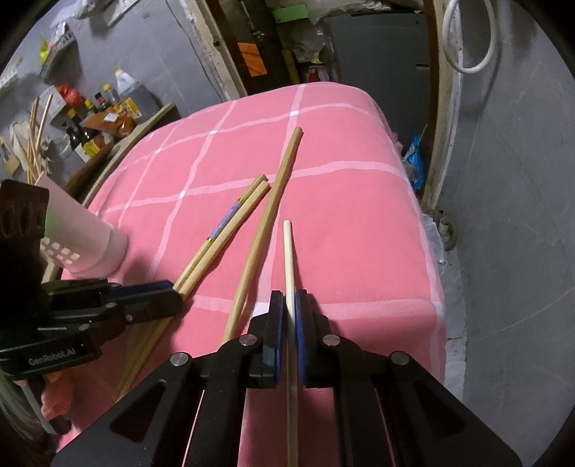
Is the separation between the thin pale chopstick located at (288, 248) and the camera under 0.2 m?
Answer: Yes.
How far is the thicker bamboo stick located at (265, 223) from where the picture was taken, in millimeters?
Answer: That's 150 mm.
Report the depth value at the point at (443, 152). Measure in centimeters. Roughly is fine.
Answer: I'd estimate 63 cm.
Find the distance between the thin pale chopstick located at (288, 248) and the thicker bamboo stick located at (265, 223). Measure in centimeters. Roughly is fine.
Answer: 3 cm
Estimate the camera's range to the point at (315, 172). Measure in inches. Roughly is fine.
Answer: Roughly 6 in.
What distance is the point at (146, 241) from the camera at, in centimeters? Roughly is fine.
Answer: Somewhere near 19 cm.
